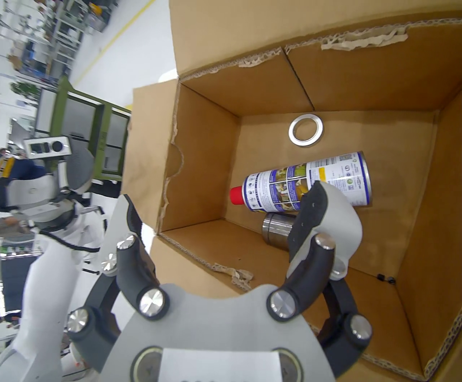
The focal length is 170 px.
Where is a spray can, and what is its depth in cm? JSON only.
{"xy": [307, 182], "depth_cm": 21.5}
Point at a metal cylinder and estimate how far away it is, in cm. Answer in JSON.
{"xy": [278, 228], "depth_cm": 25.3}
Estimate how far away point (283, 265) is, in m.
0.23
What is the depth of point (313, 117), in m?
0.26
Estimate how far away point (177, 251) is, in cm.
22.5
